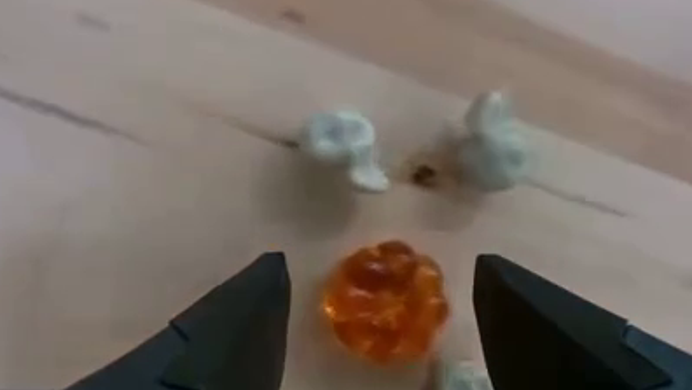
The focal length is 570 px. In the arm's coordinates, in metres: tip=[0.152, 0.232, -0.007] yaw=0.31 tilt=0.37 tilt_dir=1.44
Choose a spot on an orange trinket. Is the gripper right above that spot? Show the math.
Orange trinket: pixel (385, 299)
Where the gripper would land: (389, 283)
Offset right in the image ≈ -0.003 m
Offset up in the image ≈ -0.001 m
Image right, in the arm's axes = (cos(yaw), sin(yaw)) = (cos(0.31), sin(0.31)) = (0.952, 0.305)
Image up, in the arm's axes = (-sin(yaw), cos(yaw)) = (-0.305, 0.952)
Move = offset right × image right + offset up × image up = -0.003 × (0.952, 0.305) + (-0.001) × (-0.305, 0.952) = (-0.003, -0.002) m
Goal = tip + move = (0.152, 0.232) + (-0.003, -0.002) = (0.149, 0.230) m
Length of the move = √((-0.003)² + (-0.002)²) = 0.004 m
Lined up (within 0.02 m)? 0.004 < 0.02, so yes
